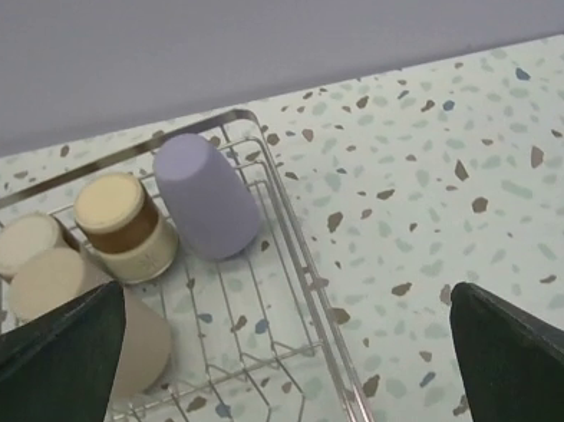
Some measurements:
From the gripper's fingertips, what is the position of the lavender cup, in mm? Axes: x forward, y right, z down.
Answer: (340, -65, -35)
